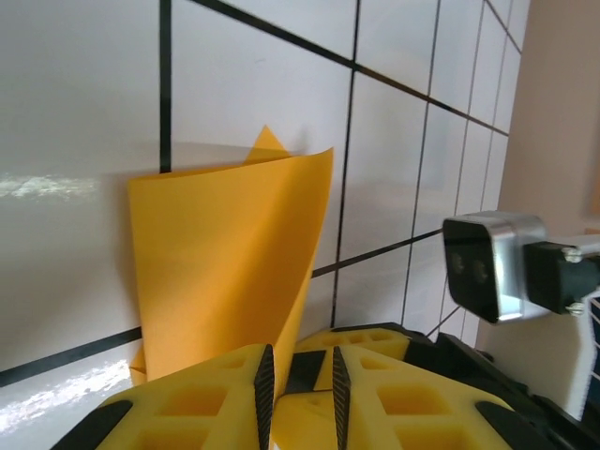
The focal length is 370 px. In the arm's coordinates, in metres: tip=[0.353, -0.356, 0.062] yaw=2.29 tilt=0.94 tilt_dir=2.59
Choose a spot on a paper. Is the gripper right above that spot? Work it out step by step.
Paper: pixel (226, 236)
Where the gripper would land: (186, 310)
Gap right in the picture: about 0.018 m
Gap up in the picture: about 0.022 m
Picture right, in the arm's axes = (cos(yaw), sin(yaw)) = (cos(2.29), sin(2.29)) = (-0.659, 0.752)
Picture up, in the arm's axes = (-sin(yaw), cos(yaw)) = (-0.752, -0.659)
Move = gap right * picture right + gap up * picture up = 0.018 * (-0.659, 0.752) + 0.022 * (-0.752, -0.659) = (-0.028, -0.001) m
New position = tip + move = (0.353, -0.356) + (-0.028, -0.001) = (0.325, -0.357) m
Distance to move = sqrt((-0.028)^2 + (-0.001)^2) = 0.028 m
Lined up (within 0.02 m)? 0.028 >= 0.02, so no
